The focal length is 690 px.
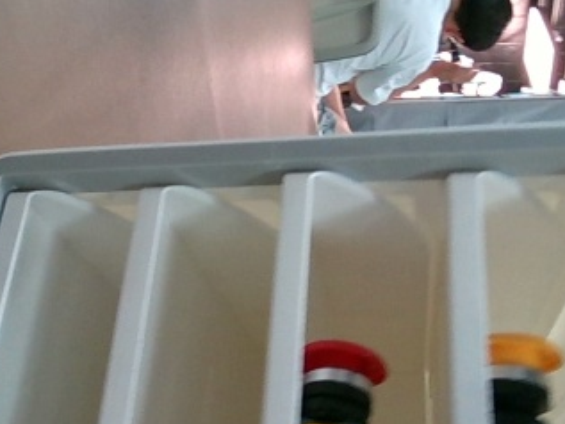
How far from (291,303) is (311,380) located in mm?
33

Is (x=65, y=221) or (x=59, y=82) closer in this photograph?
(x=65, y=221)

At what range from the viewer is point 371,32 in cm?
220.2

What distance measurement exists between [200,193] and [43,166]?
0.244 ft

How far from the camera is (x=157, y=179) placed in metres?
0.310

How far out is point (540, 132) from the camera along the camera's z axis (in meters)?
0.286

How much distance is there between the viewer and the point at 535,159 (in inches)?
11.41

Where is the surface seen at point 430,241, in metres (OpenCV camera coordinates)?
(0.070, 0.014, 0.333)

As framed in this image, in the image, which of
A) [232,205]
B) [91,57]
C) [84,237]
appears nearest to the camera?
[232,205]

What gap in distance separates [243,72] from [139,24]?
348 millimetres

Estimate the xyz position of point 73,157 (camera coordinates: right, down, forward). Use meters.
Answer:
(-0.096, -0.025, 0.313)

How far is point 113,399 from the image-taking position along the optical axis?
0.880 feet

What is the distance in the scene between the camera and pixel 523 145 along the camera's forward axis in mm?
286

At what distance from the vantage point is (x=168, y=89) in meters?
0.592

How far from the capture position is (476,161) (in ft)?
0.960

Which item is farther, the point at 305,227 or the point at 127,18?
the point at 127,18

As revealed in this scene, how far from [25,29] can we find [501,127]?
245mm

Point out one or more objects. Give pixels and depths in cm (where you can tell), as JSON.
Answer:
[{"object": "red-capped button", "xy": [337, 412], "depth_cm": 26.3}, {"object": "lowest drawer", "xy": [79, 405]}]
